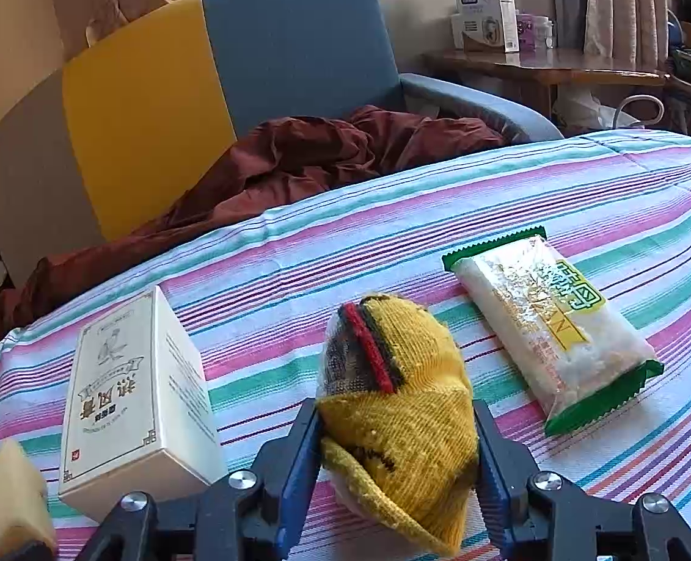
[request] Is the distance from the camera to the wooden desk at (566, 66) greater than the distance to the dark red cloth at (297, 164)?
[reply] Yes
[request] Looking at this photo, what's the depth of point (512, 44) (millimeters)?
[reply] About 813 mm from the camera.
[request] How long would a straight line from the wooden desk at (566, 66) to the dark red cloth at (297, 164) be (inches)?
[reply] That's roughly 24.1 in.
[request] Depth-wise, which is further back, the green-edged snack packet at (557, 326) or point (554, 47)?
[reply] Point (554, 47) lies farther out.
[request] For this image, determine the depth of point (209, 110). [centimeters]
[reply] That's 69.5 cm.
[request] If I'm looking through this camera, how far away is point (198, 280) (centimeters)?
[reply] 25.2 cm or so.
